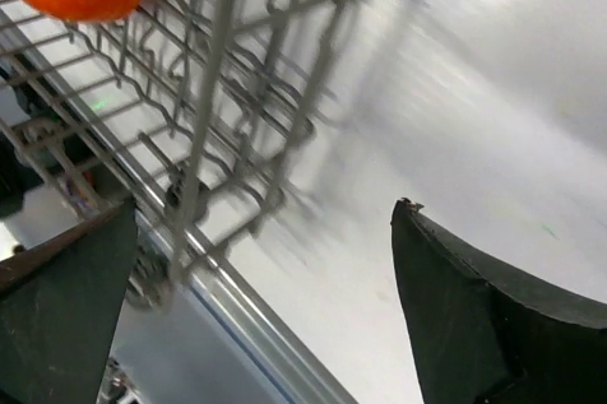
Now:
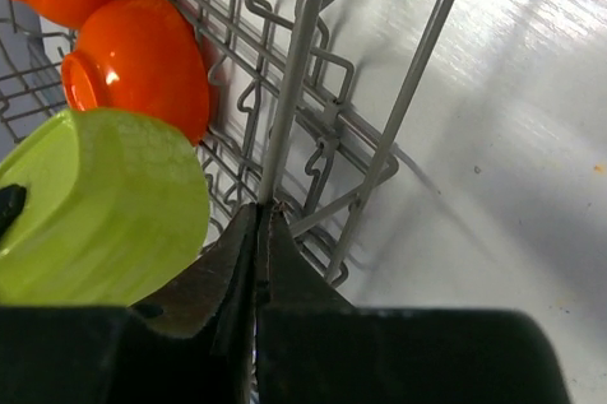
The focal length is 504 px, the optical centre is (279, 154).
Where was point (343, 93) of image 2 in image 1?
out of view
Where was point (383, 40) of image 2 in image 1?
out of view
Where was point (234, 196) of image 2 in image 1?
[180, 70]
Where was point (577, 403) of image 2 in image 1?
[574, 227]
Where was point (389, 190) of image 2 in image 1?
[366, 12]
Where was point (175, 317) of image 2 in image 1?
on the gripper
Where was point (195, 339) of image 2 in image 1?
on the gripper
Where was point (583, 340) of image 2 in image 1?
[589, 151]
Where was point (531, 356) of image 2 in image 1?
on the gripper
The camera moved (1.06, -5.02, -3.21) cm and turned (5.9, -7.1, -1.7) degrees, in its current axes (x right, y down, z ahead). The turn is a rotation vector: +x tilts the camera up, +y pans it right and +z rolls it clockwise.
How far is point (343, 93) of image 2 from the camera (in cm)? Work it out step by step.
Same point in image 1: out of view, so can't triangulate
Estimated depth ~ 23.0 cm
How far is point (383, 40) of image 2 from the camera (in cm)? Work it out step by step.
Same point in image 1: out of view, so can't triangulate
Estimated depth ~ 20.5 cm
